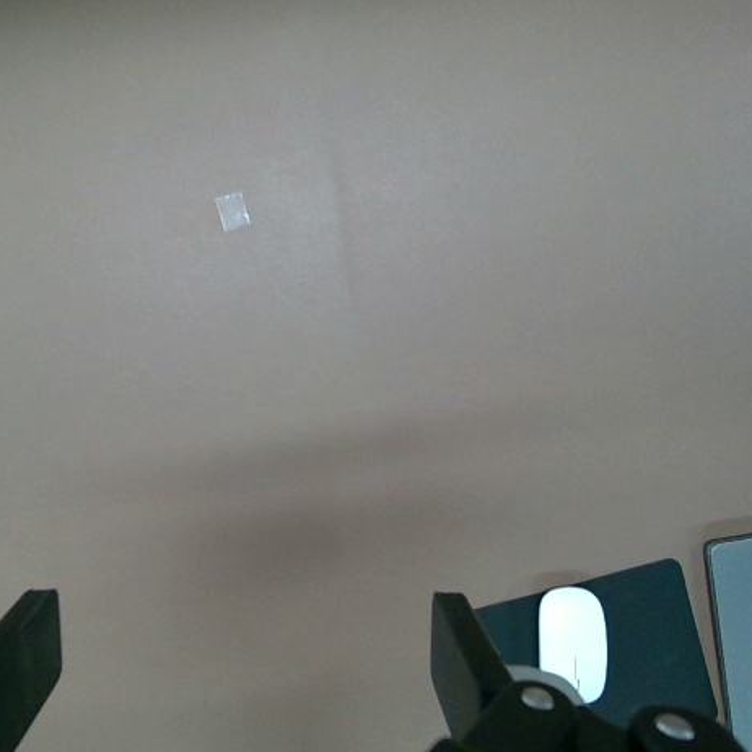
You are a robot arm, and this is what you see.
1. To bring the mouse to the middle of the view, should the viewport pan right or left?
right
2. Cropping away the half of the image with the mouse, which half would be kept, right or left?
left
